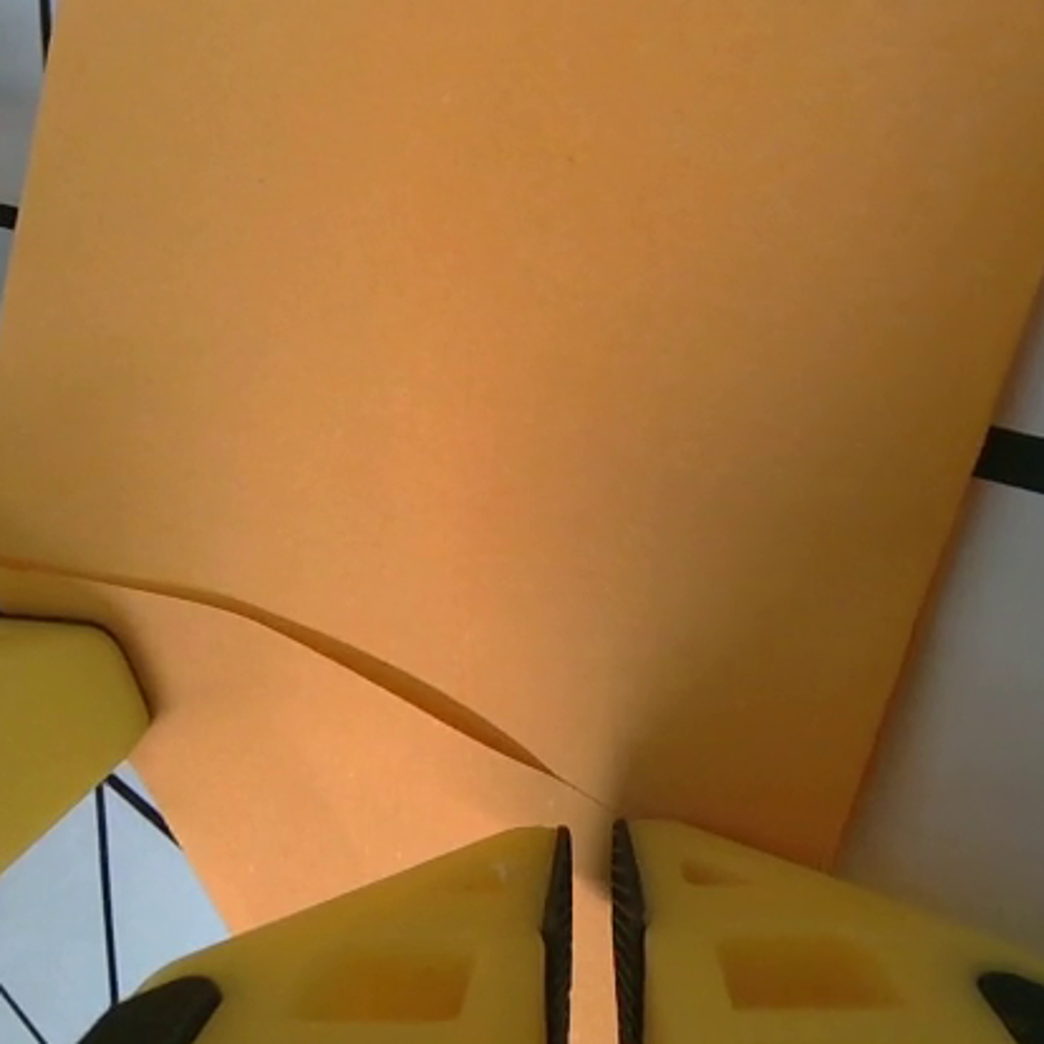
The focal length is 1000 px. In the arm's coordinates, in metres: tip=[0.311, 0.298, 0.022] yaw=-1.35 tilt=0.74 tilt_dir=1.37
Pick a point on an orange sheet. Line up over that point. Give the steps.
Orange sheet: at (525, 281)
Where the gripper would land: (607, 865)
Gap right in the picture: about -0.007 m
Gap up in the picture: about 0.055 m
Picture right, in the arm's axes = (cos(yaw), sin(yaw)) = (cos(-1.35), sin(-1.35)) = (0.219, -0.976)
Picture up, in the arm's axes = (-sin(yaw), cos(yaw)) = (0.976, 0.219)
Move = gap right * picture right + gap up * picture up = -0.007 * (0.219, -0.976) + 0.055 * (0.976, 0.219) = (0.052, 0.019) m
Target = tip + move = (0.311, 0.298) + (0.052, 0.019) = (0.363, 0.317) m
Distance to move = sqrt(0.052^2 + 0.019^2) = 0.055 m
Already lined up (within 0.02 m)? 0.055 >= 0.02, so no
